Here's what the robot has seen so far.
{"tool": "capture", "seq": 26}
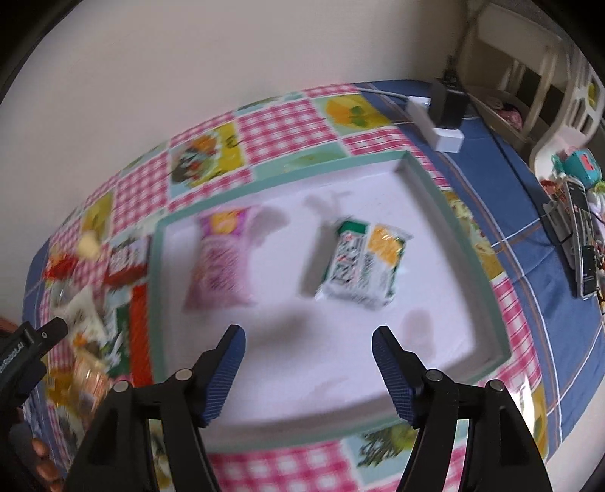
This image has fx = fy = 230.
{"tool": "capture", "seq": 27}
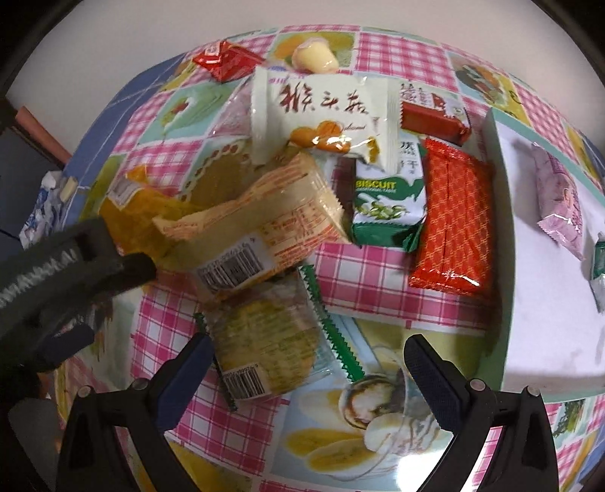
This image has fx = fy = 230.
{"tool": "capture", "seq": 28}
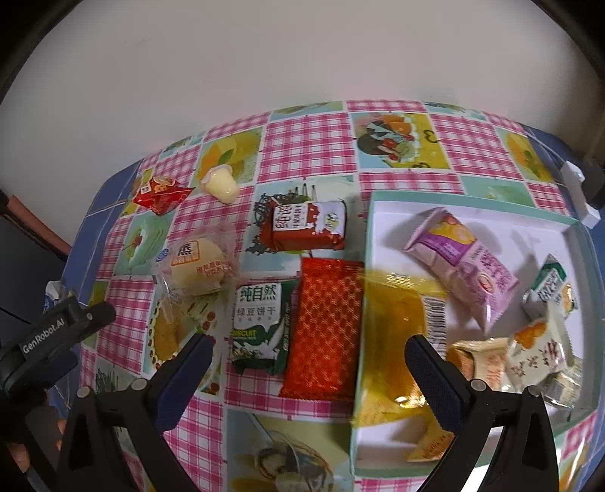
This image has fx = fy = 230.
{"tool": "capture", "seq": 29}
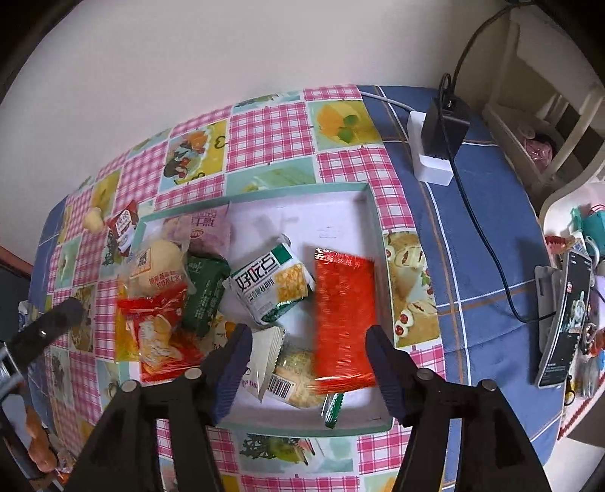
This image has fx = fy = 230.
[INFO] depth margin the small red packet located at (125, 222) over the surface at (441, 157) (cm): 4.4
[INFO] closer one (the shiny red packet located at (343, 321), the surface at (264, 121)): shiny red packet located at (343, 321)
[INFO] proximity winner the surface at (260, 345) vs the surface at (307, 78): surface at (260, 345)
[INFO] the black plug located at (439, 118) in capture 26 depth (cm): 22.0
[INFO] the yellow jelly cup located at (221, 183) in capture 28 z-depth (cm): 24.7
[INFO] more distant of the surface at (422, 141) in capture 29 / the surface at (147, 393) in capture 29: surface at (422, 141) in capture 29
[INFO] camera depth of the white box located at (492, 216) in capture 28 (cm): 18.0
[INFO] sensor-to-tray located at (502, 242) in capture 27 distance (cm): 10.5
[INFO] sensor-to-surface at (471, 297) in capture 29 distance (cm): 19.5
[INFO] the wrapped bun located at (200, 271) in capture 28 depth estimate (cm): 18.7
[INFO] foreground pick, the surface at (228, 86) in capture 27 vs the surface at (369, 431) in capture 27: surface at (369, 431) in capture 27
